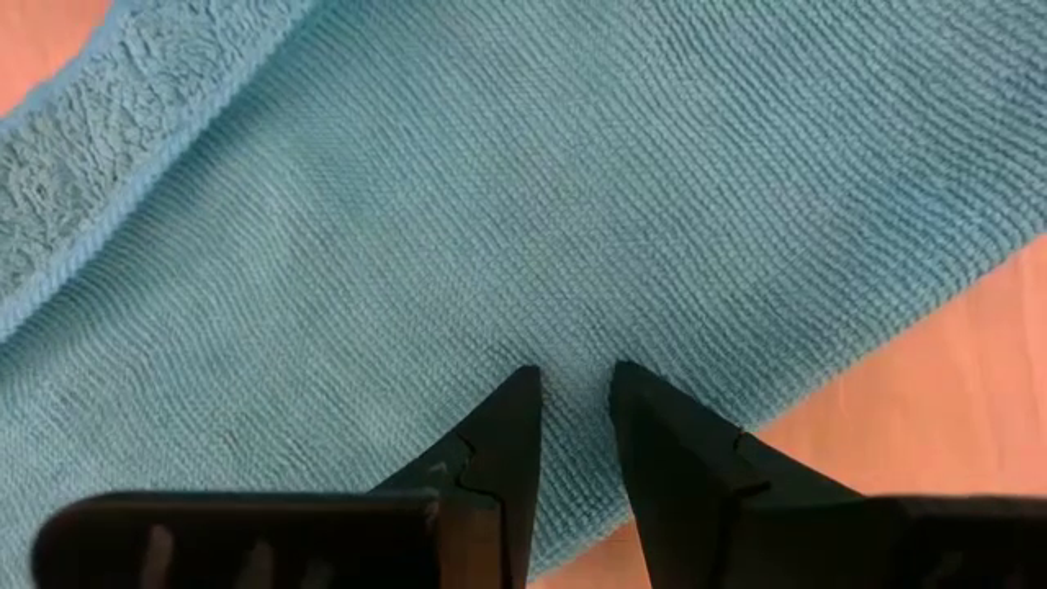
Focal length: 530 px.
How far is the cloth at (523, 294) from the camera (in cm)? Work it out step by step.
Physical span ≈ 18.0 cm
Edges: (56, 294), (952, 294)
Span in the image = 952 - 56 = 896 px
Distance from the camera = focal length × physical span / span in the image = 530 × 18.0 / 896 = 10.6 cm
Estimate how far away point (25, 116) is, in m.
0.116
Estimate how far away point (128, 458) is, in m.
0.114
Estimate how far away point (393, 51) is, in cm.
10.8
